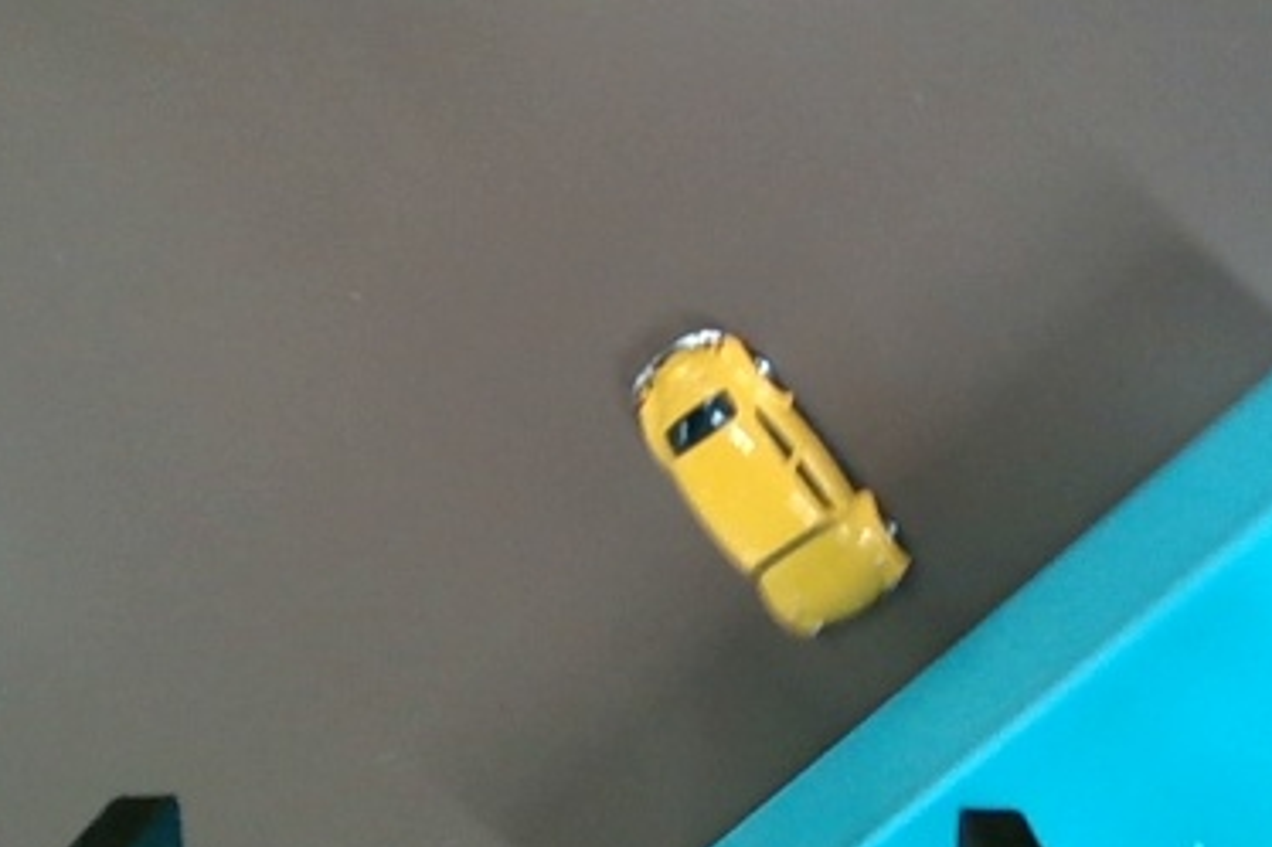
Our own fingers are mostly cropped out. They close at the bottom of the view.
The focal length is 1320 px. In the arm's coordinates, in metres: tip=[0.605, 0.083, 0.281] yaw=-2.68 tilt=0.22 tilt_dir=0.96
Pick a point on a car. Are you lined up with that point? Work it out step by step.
Car: at (766, 481)
Where the gripper would land: (789, 352)
Gap right in the picture ~ -0.004 m
Gap up in the picture ~ -0.035 m
Picture right, in the arm's axes = (cos(yaw), sin(yaw)) = (cos(-2.68), sin(-2.68)) = (-0.895, -0.445)
Picture up, in the arm's axes = (-sin(yaw), cos(yaw)) = (0.445, -0.895)
Move = gap right * picture right + gap up * picture up = -0.004 * (-0.895, -0.445) + (-0.035) * (0.445, -0.895) = (-0.012, 0.033) m
New position = tip + move = (0.605, 0.083) + (-0.012, 0.033) = (0.593, 0.116) m
Length of the move = sqrt((-0.012)**2 + 0.033**2) = 0.035 m
Lined up (within 0.02 m)? 0.035 >= 0.02, so no
